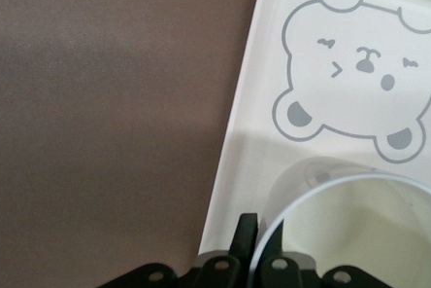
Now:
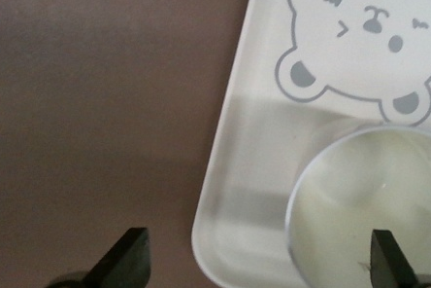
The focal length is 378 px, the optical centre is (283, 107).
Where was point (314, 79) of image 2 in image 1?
[310, 118]
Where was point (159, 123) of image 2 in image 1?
[158, 166]
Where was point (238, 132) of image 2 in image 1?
[237, 173]
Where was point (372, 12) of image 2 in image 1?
[364, 52]
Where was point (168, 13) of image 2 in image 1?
[165, 58]
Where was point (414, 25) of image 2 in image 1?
[405, 64]
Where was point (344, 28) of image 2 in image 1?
[338, 69]
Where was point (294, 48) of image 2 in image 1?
[290, 89]
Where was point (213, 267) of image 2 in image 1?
out of view
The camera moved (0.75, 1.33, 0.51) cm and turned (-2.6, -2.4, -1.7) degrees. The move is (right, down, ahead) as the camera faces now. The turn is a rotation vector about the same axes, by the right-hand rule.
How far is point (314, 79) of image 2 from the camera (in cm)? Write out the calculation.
Match in image 1: (310, 118)
Lens distortion: small
With the camera's turn undone = (310, 118) rotated by (2.6, 2.4, 1.7) degrees = (326, 102)
Shift in y = 102 - 79 = 23 px
Pixels from centre = 102 - 107 = -5 px
Depth = (focal length · move down - pixels from centre · move ahead) / shift = (378 · 1.33 - (-5) · 0.51) / 23 = (502.74 - (-2.55)) / 23 = 505.29 / 23 = 22.0 cm
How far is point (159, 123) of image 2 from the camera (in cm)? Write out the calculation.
Match in image 1: (158, 166)
Lens distortion: small
With the camera's turn undone = (158, 166) rotated by (2.6, 2.4, 1.7) degrees = (175, 144)
Shift in y = 144 - 123 = 21 px
Pixels from centre = 144 - 107 = 37 px
Depth = (focal length · move down - pixels from centre · move ahead) / shift = (378 · 1.33 - 37 · 0.51) / 21 = (502.74 - 18.87) / 21 = 483.87 / 21 = 23.0 cm
